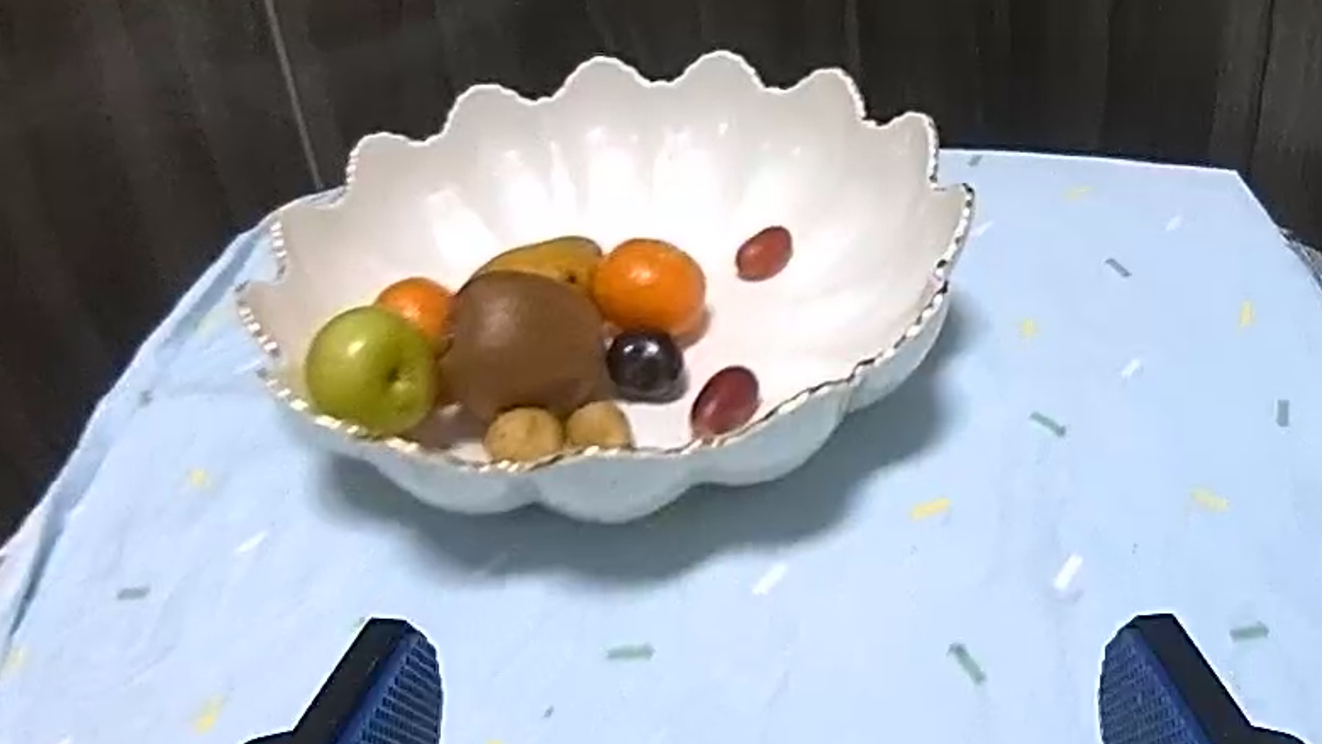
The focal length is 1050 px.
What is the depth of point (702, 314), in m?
0.415
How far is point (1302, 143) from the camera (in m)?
0.501
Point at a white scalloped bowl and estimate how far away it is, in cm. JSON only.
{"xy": [585, 165], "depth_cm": 49.7}
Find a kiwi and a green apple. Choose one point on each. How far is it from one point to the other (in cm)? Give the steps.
Kiwi: at (521, 338), depth ≈ 35.5 cm
Green apple: at (368, 363), depth ≈ 33.6 cm
Gap across the image ≈ 5.0 cm
Depth gap = 35.5 - 33.6 = 1.9 cm
Straight-line distance = √(gap across the image² + depth gap²) = √(5.0² + 1.9²) = 5.3 cm
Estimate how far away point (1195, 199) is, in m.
0.488
